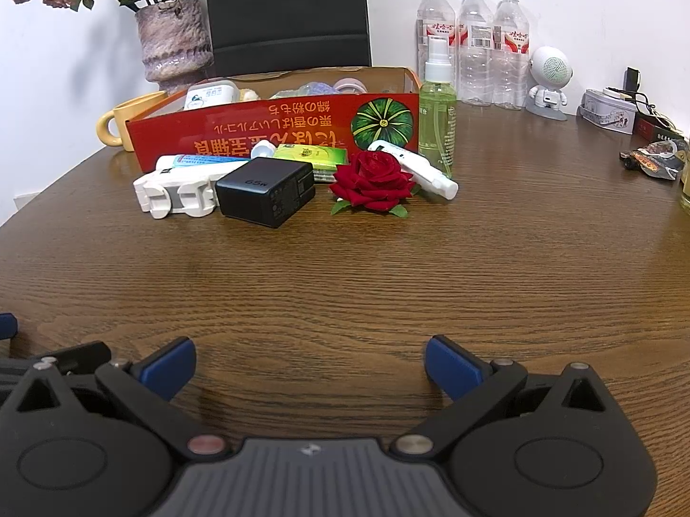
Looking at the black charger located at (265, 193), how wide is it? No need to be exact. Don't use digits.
Eight centimetres.
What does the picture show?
A robot gripper with blue-tipped fingers faces a brown wooden table holding an open box, bottles, a red rose, a black block and other small items.
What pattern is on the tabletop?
Wood grain
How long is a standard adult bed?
A standard adult bed is usually about 1.9 to 2 metres long.
